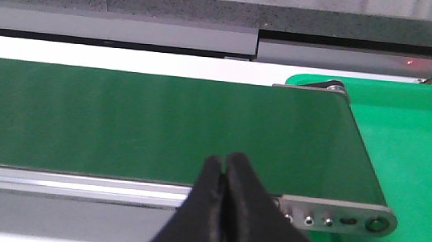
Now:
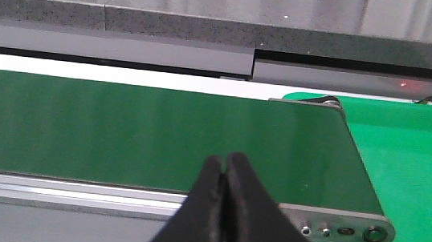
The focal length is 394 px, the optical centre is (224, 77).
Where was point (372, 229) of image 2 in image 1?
[374, 219]
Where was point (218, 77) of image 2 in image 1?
[222, 57]
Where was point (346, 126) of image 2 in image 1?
[350, 111]
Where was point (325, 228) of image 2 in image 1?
[328, 218]
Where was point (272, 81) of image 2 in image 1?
[277, 61]
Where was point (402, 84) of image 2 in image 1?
[409, 62]
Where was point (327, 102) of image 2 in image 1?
[331, 88]
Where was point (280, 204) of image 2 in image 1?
[283, 196]
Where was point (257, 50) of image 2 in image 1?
[261, 31]
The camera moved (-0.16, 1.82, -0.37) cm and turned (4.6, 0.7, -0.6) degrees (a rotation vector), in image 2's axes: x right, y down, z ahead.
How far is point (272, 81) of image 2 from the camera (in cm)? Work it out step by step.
Same point in image 1: (277, 61)
Lens distortion: small
With the camera's turn undone = (277, 61) rotated by (-4.6, -0.7, 0.6) degrees = (272, 93)
Shift in y = 93 - 81 = 12 px
Pixels from centre = 93 - 77 = 16 px
Depth = (focal length · move down - pixels from centre · move ahead) / shift = (394 · 1.82 - 16 · (-0.37)) / 12 = (717.08 - (-5.92)) / 12 = 723 / 12 = 60.2 cm
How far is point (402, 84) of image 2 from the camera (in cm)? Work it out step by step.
Same point in image 1: (409, 62)
Lens distortion: small
With the camera's turn undone = (409, 62) rotated by (-4.6, -0.7, 0.6) degrees = (403, 96)
Shift in y = 96 - 84 = 12 px
Pixels from centre = 96 - 77 = 19 px
Depth = (focal length · move down - pixels from centre · move ahead) / shift = (394 · 1.82 - 19 · (-0.37)) / 12 = (717.08 - (-7.03)) / 12 = 724.11 / 12 = 60.3 cm
